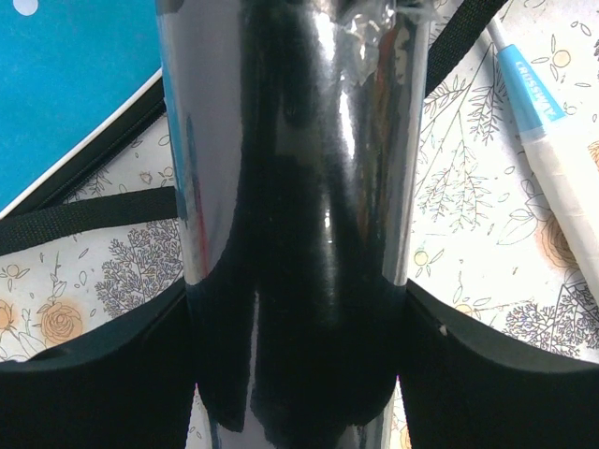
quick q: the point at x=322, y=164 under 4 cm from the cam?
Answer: nope
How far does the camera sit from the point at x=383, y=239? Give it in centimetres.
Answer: 9.2 cm
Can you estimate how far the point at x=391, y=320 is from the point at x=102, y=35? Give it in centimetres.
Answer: 20.1 cm
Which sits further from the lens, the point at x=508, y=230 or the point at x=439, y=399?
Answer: the point at x=508, y=230
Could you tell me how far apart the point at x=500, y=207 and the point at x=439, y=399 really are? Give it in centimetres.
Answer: 16.5 cm
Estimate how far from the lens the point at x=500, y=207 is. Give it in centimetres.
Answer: 22.5 cm
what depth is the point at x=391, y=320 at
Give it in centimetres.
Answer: 10.4 cm
